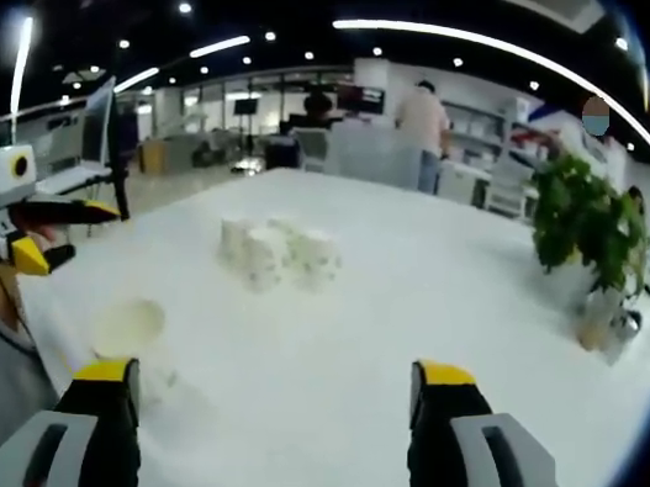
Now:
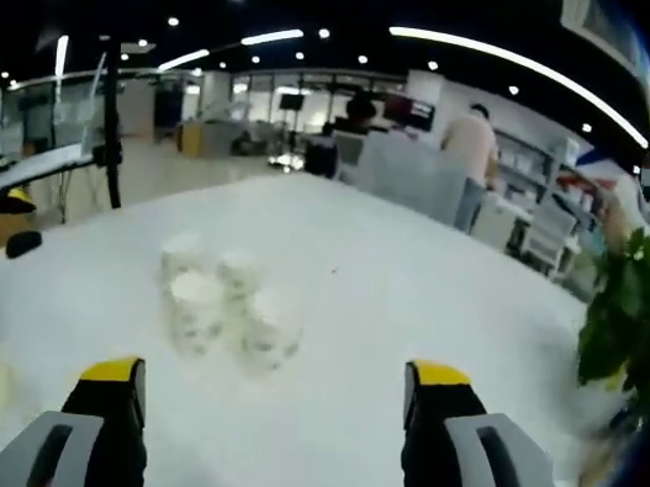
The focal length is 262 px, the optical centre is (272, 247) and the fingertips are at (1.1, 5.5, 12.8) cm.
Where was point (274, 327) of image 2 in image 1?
[328, 242]
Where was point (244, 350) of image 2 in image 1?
[307, 270]
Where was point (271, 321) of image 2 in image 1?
[325, 238]
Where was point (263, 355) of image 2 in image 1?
[322, 269]
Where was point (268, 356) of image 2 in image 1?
[325, 269]
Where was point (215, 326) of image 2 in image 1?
[284, 258]
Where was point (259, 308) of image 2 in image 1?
[315, 236]
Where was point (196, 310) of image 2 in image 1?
[273, 247]
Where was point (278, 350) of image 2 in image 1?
[332, 263]
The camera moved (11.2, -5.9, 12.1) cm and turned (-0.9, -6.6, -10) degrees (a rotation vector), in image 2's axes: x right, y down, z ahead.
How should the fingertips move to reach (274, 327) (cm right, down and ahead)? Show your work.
Match in image 1: (328, 242)
Lens distortion: small
Corrected for the turn = (328, 242) rotated by (0.9, 6.6, 10) degrees = (361, 250)
Disparity in x = 361 - 274 = 87 px
Pixels from centre = 361 - 272 = 89 px
Depth = (focal length * move right - pixels from centre * move ahead) / disparity = (262 * 11.2 - 89 * 12.1) / 87 = (2934.4 - 1076.9) / 87 = 1857.5 / 87 = 21.4 cm
Right of the camera ~ 0.2 cm
Down from the camera ~ 6.7 cm
Offset = (right, down, depth) - fingertips = (0.2, 6.7, 21.4) - (1.1, 5.5, 12.8) = (-0.9, 1.2, 8.6) cm
Between the fingers? no
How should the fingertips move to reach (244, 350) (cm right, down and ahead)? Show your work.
Match in image 1: (307, 270)
Lens distortion: small
Corrected for the turn = (307, 270) rotated by (0.9, 6.6, 10) degrees = (334, 275)
Disparity in x = 334 - 244 = 90 px
Pixels from centre = 334 - 272 = 62 px
Depth = (focal length * move right - pixels from centre * move ahead) / disparity = (262 * 11.2 - 62 * 12.1) / 90 = (2934.4 - 750.2) / 90 = 2184.2 / 90 = 24.3 cm
Right of the camera ~ -2.7 cm
Down from the camera ~ 10.1 cm
Offset = (right, down, depth) - fingertips = (-2.7, 10.1, 24.3) - (1.1, 5.5, 12.8) = (-3.8, 4.6, 11.5) cm
Between the fingers? no
